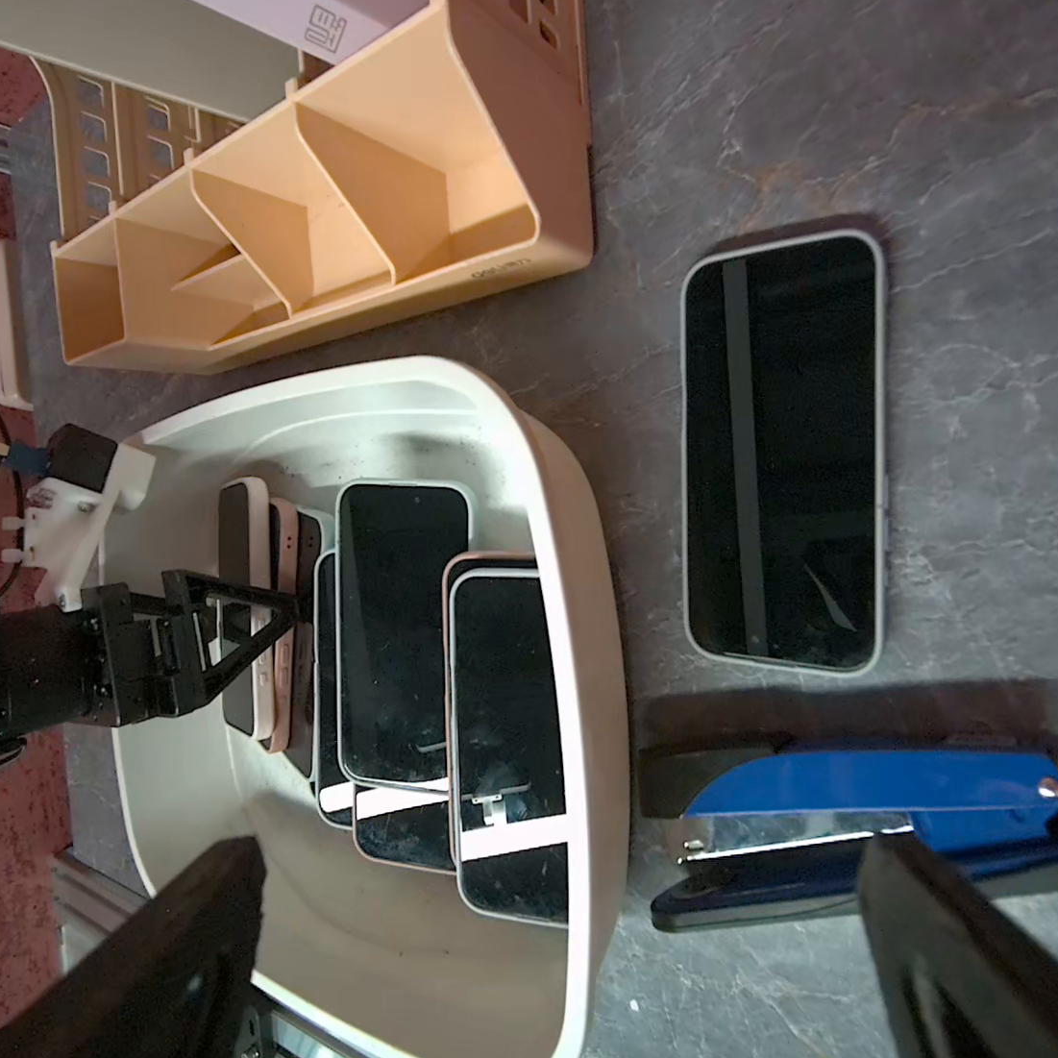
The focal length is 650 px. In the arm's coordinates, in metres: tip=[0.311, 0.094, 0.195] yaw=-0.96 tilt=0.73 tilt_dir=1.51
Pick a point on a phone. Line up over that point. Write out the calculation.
Phone: at (402, 523)
Spot straight below the gripper: (830, 642)
Gap right in the image ≈ -0.196 m
Gap up in the image ≈ 0.036 m
Image right, in the arm's axes = (cos(yaw), sin(yaw)) = (cos(-0.96), sin(-0.96)) = (0.574, -0.819)
Image up, in the arm's axes = (-sin(yaw), cos(yaw)) = (0.819, 0.574)
Move = gap right × image right + gap up × image up = -0.196 × (0.574, -0.819) + 0.036 × (0.819, 0.574) = (-0.083, 0.181) m
Target = tip + move = (0.311, 0.094) + (-0.083, 0.181) = (0.228, 0.275) m
Distance to move = √((-0.083)² + 0.181²) = 0.199 m
Lined up before the move (within 0.02 m)? 0.199 ≥ 0.02, so no
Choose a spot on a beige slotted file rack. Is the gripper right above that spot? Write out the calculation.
Beige slotted file rack: at (395, 198)
Spot straight below the gripper: (830, 642)
Gap right in the image ≈ -0.183 m
Gap up in the image ≈ 0.177 m
Image right, in the arm's axes = (cos(yaw), sin(yaw)) = (cos(-0.96), sin(-0.96)) = (0.574, -0.819)
Image up, in the arm's axes = (-sin(yaw), cos(yaw)) = (0.819, 0.574)
Move = gap right × image right + gap up × image up = -0.183 × (0.574, -0.819) + 0.177 × (0.819, 0.574) = (0.040, 0.251) m
Target = tip + move = (0.311, 0.094) + (0.040, 0.251) = (0.351, 0.345) m
Distance to move = √(0.040² + 0.251²) = 0.254 m
Lined up (within 0.02 m)? 0.254 ≥ 0.02, so no
